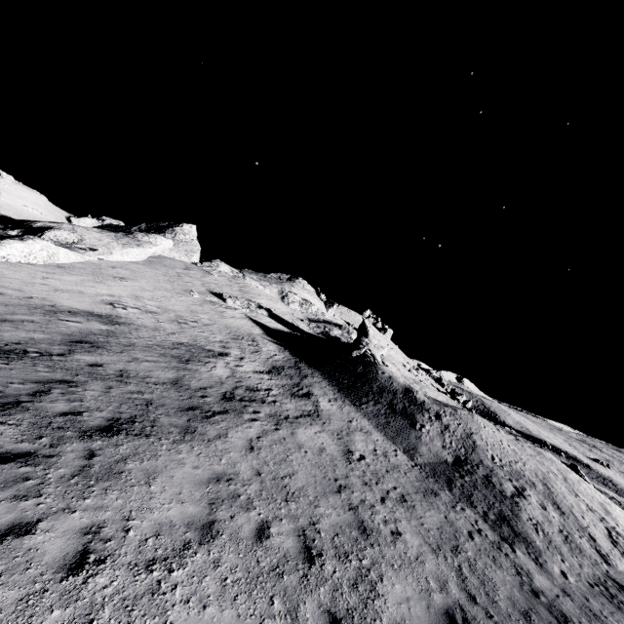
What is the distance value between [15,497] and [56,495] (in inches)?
21.4

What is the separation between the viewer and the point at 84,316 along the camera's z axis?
1577 centimetres

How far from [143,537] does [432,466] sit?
13.0 meters

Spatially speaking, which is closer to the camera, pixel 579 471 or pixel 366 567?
pixel 366 567

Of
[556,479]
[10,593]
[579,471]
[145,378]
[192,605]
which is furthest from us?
[579,471]

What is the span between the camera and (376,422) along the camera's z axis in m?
17.5

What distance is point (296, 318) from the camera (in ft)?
136

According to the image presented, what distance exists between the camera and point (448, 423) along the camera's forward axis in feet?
63.1

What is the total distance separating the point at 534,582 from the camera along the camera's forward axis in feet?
28.9

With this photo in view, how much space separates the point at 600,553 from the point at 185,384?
18249 millimetres

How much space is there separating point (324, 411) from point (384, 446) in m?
3.46

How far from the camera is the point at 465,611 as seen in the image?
6.68 meters

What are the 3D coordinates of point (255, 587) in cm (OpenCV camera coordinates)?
(-95, 468, 530)

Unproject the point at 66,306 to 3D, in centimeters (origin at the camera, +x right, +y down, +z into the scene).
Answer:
(-1257, -28, 1600)

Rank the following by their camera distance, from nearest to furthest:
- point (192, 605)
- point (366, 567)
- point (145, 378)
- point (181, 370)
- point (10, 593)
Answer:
point (10, 593) < point (192, 605) < point (366, 567) < point (145, 378) < point (181, 370)

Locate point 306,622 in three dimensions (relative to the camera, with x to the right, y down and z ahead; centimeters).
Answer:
(-9, 502, 504)

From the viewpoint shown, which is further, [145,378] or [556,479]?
[556,479]

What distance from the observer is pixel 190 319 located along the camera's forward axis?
23.3 m

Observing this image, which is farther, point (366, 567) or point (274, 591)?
point (366, 567)

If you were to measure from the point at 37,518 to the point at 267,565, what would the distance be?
3899 millimetres

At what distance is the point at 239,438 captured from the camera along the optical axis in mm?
10453

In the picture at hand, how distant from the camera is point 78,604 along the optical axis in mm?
3969

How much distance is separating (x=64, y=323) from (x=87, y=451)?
980 centimetres
